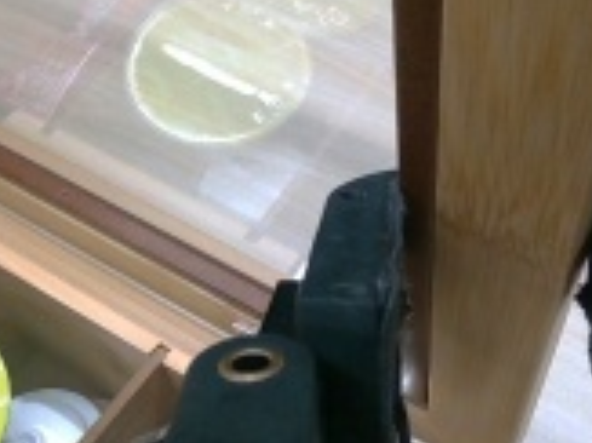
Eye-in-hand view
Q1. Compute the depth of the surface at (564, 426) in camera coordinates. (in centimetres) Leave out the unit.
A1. 24.1

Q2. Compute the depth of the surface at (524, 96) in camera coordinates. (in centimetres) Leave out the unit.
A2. 6.1

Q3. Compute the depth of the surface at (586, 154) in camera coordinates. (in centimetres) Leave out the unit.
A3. 6.4

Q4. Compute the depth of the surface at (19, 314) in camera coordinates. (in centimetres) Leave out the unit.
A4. 21.5

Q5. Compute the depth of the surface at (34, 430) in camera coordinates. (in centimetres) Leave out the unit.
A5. 21.2

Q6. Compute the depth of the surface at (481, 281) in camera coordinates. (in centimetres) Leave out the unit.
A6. 9.0

